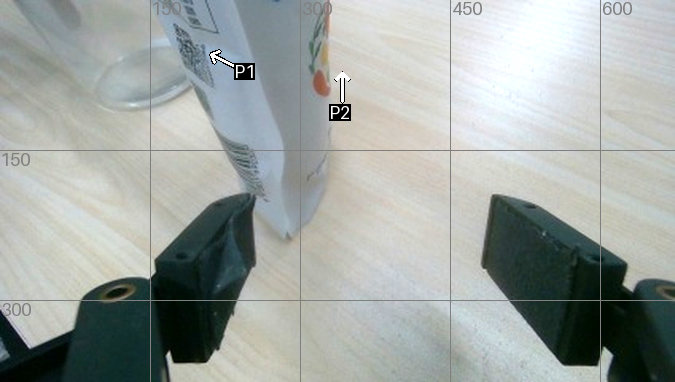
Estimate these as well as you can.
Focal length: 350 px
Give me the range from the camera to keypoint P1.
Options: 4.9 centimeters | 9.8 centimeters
9.8 centimeters
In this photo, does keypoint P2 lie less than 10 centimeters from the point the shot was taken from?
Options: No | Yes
No
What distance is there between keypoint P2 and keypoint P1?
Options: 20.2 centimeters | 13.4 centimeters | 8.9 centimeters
13.4 centimeters
